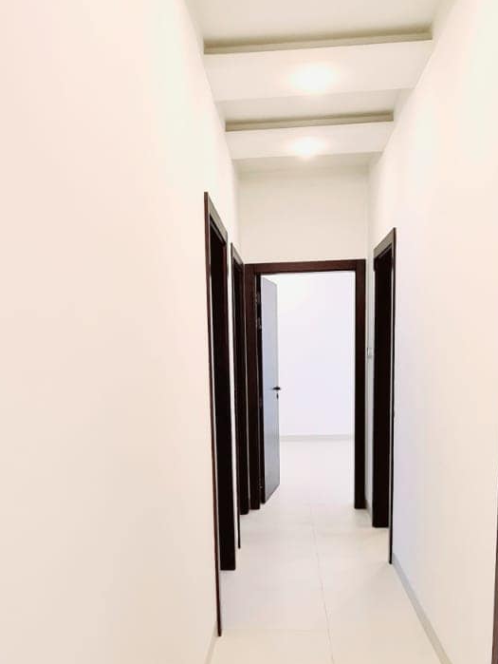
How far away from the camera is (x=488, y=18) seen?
223 cm

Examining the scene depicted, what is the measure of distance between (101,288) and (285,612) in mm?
2412

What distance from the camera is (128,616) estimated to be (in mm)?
1285

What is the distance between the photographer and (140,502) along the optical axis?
147cm

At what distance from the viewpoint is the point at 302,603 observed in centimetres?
313

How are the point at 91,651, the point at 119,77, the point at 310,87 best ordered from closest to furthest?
the point at 91,651, the point at 119,77, the point at 310,87

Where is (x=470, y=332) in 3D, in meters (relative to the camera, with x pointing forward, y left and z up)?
(2.29, -0.82, -0.03)

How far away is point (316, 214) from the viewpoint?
16.5 feet

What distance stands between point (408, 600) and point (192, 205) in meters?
2.33

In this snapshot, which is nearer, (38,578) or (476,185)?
(38,578)

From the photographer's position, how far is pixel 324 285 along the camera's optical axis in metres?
8.99

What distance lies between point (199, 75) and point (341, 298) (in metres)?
6.24

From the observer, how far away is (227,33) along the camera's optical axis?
10.0 feet

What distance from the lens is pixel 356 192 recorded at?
5.04 metres

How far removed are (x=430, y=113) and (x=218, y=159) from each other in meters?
1.14

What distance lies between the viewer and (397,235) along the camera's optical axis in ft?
12.3

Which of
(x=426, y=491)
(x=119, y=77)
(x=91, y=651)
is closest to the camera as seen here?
(x=91, y=651)

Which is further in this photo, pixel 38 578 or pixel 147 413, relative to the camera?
pixel 147 413

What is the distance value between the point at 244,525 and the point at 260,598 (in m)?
1.36

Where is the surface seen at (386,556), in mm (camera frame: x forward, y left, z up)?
(3857, -920, -1529)

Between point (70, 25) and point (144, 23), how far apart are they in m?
0.68

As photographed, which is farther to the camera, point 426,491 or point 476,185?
point 426,491

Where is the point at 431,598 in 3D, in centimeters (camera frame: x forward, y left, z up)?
(271, -87, -129)
